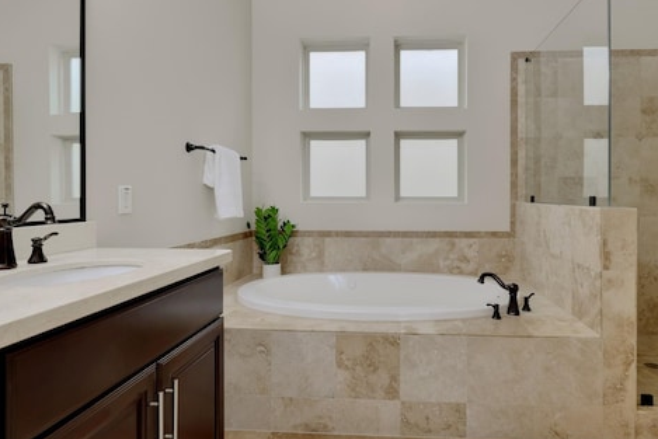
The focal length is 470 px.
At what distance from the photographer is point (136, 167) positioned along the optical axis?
6.40 feet

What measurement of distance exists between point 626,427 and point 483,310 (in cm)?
72

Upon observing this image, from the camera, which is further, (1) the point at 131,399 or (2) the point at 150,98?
(2) the point at 150,98

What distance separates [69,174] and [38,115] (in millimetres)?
208

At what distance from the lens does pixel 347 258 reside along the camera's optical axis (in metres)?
3.31

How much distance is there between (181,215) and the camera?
2.33 metres

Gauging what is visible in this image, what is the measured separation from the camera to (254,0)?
3329 mm

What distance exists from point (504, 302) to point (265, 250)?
1567mm

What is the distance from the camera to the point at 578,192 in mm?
2346

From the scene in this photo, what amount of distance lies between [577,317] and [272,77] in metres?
2.43

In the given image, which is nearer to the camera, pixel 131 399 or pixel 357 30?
pixel 131 399

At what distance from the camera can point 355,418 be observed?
202 cm

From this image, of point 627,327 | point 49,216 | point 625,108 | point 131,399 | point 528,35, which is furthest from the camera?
point 528,35

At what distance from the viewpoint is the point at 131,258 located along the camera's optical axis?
1.46m

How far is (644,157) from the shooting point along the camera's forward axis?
92.2 inches

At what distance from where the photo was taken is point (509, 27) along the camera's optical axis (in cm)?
316

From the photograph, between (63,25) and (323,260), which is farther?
(323,260)

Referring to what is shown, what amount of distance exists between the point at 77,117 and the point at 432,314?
160cm

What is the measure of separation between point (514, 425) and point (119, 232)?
69.4 inches

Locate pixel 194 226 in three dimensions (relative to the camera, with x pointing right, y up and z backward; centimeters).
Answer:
(-69, -4, -246)

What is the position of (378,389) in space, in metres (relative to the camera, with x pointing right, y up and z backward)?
(0.21, -0.72, -2.00)

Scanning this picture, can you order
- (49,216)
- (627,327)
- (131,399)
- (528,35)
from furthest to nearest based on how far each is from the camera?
(528,35), (627,327), (49,216), (131,399)

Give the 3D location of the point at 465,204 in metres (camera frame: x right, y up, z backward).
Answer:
(0.94, 0.11, -3.23)
